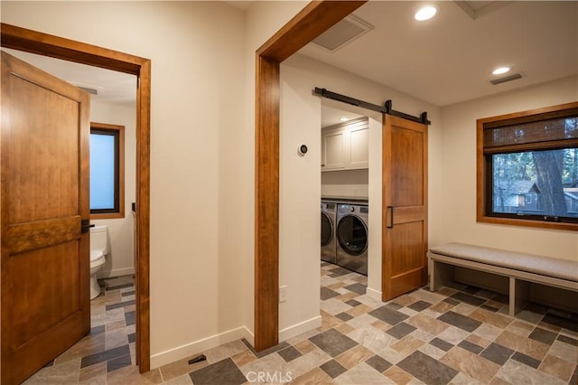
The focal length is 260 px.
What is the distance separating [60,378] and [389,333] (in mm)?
2357

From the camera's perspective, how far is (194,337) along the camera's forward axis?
184cm

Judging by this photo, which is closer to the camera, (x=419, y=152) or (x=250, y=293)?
(x=250, y=293)

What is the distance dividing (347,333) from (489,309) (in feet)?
5.49

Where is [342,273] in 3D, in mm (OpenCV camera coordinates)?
(787, 1184, 3783)

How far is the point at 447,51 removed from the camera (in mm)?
2176

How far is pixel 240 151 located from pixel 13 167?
4.48 ft

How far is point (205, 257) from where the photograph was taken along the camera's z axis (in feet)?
6.14

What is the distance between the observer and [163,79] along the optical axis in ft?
5.63

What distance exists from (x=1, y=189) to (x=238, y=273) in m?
1.50

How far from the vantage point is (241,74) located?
2012mm

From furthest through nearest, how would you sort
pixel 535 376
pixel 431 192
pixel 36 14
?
pixel 431 192, pixel 535 376, pixel 36 14

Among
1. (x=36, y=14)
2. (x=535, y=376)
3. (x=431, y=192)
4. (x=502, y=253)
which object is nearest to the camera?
(x=36, y=14)

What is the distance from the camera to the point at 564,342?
2078 millimetres

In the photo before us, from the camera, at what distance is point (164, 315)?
1.73 m

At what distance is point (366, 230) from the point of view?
3475 mm

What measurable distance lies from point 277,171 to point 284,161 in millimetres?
173

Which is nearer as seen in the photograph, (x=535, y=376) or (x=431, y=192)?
(x=535, y=376)

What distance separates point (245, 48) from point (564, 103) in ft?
10.6

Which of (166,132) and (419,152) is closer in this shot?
(166,132)

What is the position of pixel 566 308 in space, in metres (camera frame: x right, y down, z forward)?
(2.83, 1.18, 2.63)

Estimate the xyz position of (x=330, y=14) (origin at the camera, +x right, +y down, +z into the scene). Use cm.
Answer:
(22, -95, 138)

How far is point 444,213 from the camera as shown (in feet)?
11.8
